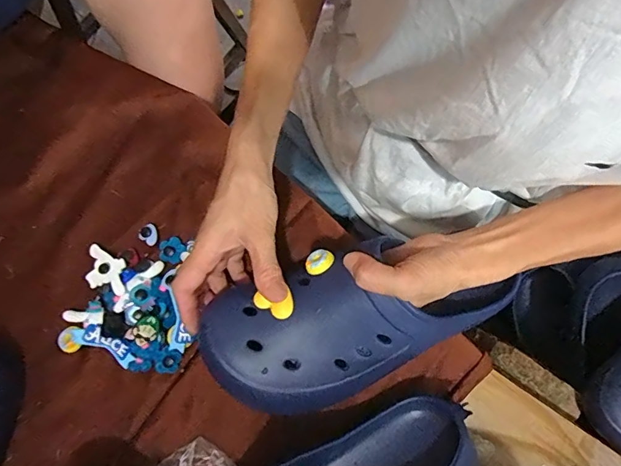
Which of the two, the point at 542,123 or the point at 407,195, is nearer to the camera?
the point at 542,123

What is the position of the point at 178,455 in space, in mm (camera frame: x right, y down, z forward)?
(-119, 202, 397)

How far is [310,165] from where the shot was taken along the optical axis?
21.79 inches

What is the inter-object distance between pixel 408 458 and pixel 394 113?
0.28 m

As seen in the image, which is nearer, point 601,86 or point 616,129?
point 601,86

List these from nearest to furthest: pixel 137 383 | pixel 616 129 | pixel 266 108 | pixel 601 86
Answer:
1. pixel 601 86
2. pixel 616 129
3. pixel 266 108
4. pixel 137 383

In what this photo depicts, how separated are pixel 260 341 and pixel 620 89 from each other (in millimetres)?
276

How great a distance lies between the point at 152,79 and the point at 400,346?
0.38 meters

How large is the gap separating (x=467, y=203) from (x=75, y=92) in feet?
1.42

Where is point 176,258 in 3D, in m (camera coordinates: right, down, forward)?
(-0.131, 0.025, 0.428)

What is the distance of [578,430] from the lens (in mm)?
376

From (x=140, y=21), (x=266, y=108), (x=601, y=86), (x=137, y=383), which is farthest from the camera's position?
(x=140, y=21)

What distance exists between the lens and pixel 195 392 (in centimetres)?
40.9

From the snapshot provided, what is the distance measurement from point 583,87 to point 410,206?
0.827 ft

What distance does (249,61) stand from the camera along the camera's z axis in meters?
0.36

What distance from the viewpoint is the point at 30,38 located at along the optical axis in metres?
0.50

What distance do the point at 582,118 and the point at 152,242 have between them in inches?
14.71

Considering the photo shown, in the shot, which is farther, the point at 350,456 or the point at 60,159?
the point at 60,159

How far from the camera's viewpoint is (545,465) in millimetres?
361

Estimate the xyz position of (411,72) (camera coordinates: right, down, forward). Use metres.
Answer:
(0.071, -0.112, 0.298)

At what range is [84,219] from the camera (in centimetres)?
44.4

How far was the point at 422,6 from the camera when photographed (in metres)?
0.23

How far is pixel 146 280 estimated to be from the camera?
0.42 m
